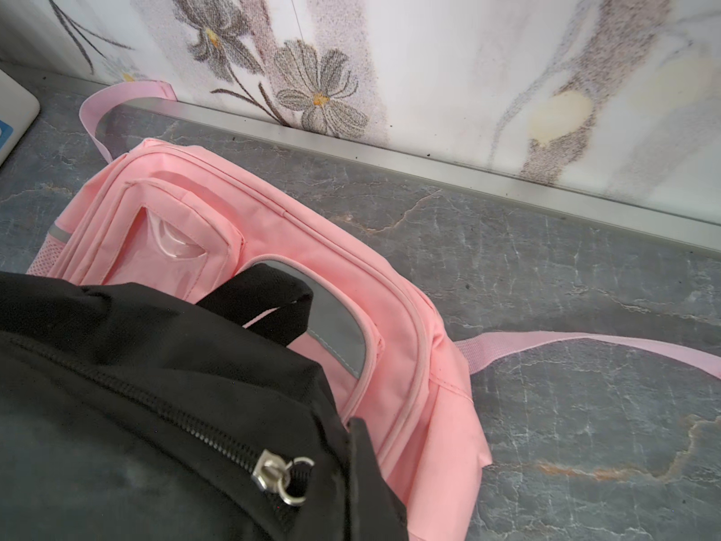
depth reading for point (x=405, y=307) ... 7.5in
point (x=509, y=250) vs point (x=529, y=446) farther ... point (x=509, y=250)
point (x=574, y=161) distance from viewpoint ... 10.2in
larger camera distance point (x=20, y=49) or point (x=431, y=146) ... point (x=20, y=49)
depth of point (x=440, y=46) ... 8.4in
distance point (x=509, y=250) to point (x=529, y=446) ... 5.2in
